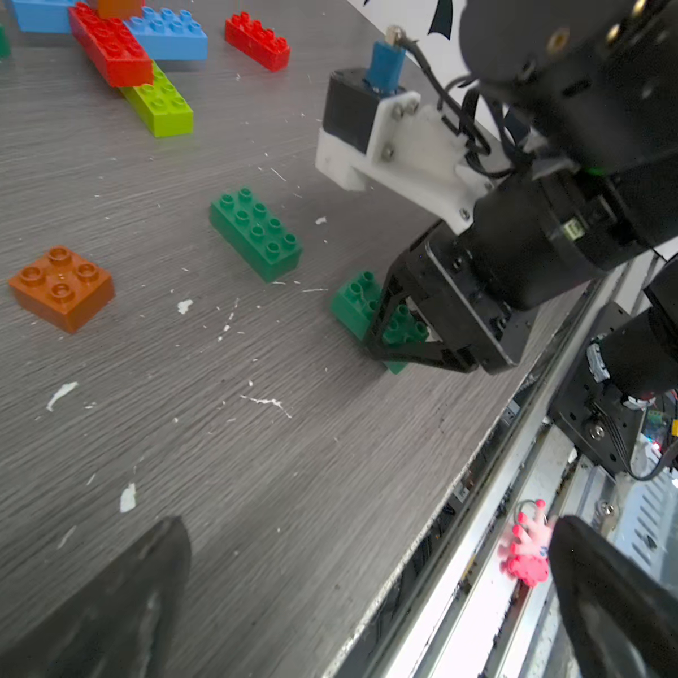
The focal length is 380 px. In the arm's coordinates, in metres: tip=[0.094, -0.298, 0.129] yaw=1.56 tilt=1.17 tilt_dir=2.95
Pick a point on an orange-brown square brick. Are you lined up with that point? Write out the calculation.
Orange-brown square brick: pixel (64, 288)
Going straight down, the gripper lands at: (266, 588)
Error right in the image ≈ -0.129 m
Error up in the image ≈ 0.116 m
Image right, in the arm's axes = (cos(yaw), sin(yaw)) = (cos(1.56), sin(1.56)) = (0.011, 1.000)
Image up, in the arm's axes = (-sin(yaw), cos(yaw)) = (-1.000, 0.011)
Move = error right × image right + error up × image up = -0.129 × (0.011, 1.000) + 0.116 × (-1.000, 0.011) = (-0.117, -0.128) m
Goal = tip + move = (0.094, -0.298) + (-0.117, -0.128) = (-0.023, -0.426) m
Length of the move = √((-0.117)² + (-0.128)²) = 0.173 m
Lined up (within 0.02 m)? 0.173 ≥ 0.02, so no
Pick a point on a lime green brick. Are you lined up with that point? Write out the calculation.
Lime green brick: pixel (166, 114)
Going straight down, the gripper lands at: (266, 588)
Error right in the image ≈ -0.131 m
Error up in the image ≈ 0.286 m
Image right, in the arm's axes = (cos(yaw), sin(yaw)) = (cos(1.56), sin(1.56)) = (0.011, 1.000)
Image up, in the arm's axes = (-sin(yaw), cos(yaw)) = (-1.000, 0.011)
Move = error right × image right + error up × image up = -0.131 × (0.011, 1.000) + 0.286 × (-1.000, 0.011) = (-0.287, -0.128) m
Goal = tip + move = (0.094, -0.298) + (-0.287, -0.128) = (-0.193, -0.426) m
Length of the move = √((-0.287)² + (-0.128)²) = 0.314 m
Lined up (within 0.02 m)? 0.314 ≥ 0.02, so no
